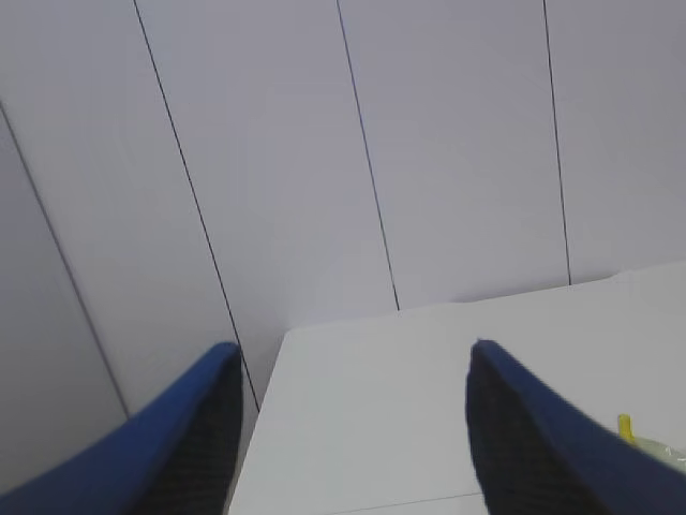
- What's the spatial distance between pixel (371,241) and pixel (539,237)? Give it in m.
- 0.383 m
- Does the camera see pixel (391,85) from a shorter distance than pixel (94,417)? Reply YES or NO.
- YES
- Of the two, pixel (539,237) and pixel (428,377), which is closest to the camera?
- Pixel (428,377)
- Please determine how far apart pixel (391,85) and pixel (94,417) are. Give it in m.
- 1.046 m
- Compute the depth of pixel (611,78) in camera coordinates. Give it in m.
- 1.085 m
- How far away does pixel (417,38) sit from the point where this was shot? Give it in m.
- 1.068 m
- the camera and pixel (371,241) less than 3 m apart? Reply YES or NO.
- YES
- What's the spatial distance between pixel (611,78) and pixel (417,38)? Give it in m.
- 0.406 m
